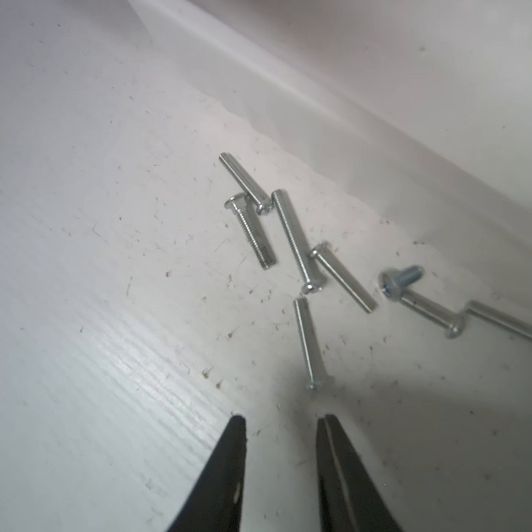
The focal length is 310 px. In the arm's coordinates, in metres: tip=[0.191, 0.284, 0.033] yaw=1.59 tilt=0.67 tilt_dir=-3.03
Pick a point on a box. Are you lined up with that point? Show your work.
Box: at (457, 78)
Going straight down, the gripper lands at: (284, 407)
Offset right in the image ≈ 0.078 m
Offset up in the image ≈ 0.132 m
Image right, in the arm's axes = (cos(yaw), sin(yaw)) = (cos(1.59), sin(1.59)) = (-0.019, 1.000)
Image up, in the arm's axes = (-sin(yaw), cos(yaw)) = (-1.000, -0.019)
Move = offset right * image right + offset up * image up = 0.078 * (-0.019, 1.000) + 0.132 * (-1.000, -0.019) = (-0.133, 0.075) m
Target = tip + move = (0.191, 0.284) + (-0.133, 0.075) = (0.058, 0.359) m
Length of the move = sqrt((-0.133)^2 + 0.075^2) = 0.153 m
Lined up (within 0.02 m)? 0.153 >= 0.02, so no
